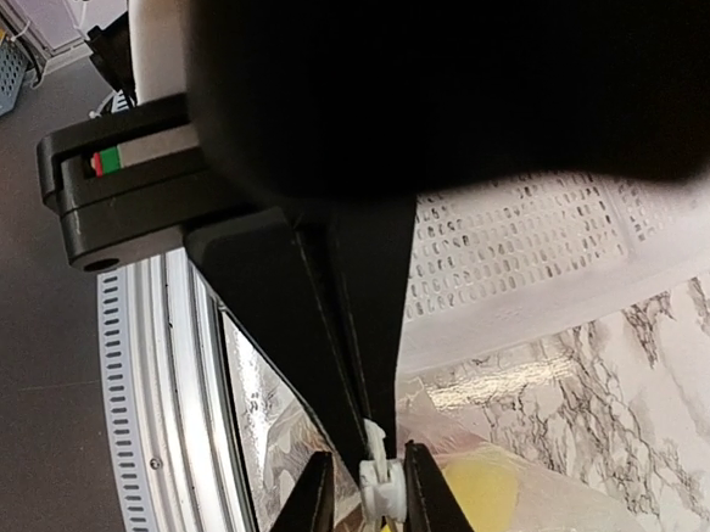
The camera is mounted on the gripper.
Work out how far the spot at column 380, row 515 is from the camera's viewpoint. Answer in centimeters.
8.4 centimeters
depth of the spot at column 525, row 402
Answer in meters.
0.326 meters
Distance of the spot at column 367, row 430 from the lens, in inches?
3.6 inches
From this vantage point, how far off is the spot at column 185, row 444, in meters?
0.331 meters
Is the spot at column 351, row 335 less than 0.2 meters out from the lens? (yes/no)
yes
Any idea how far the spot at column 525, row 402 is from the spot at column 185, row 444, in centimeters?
29.8 centimeters
